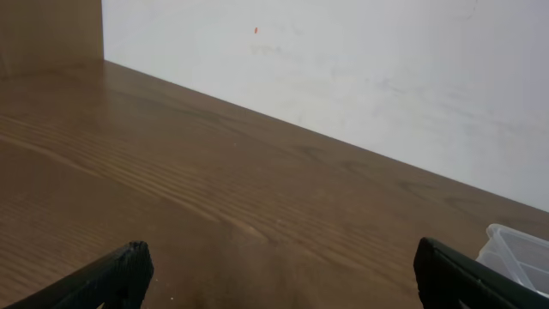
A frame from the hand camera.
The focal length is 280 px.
Input: Where's the container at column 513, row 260 relative to you, gripper frame, all three ways?
Output: 21.7 cm to the right, 12.5 cm down and 11.4 cm forward from the fingertips.
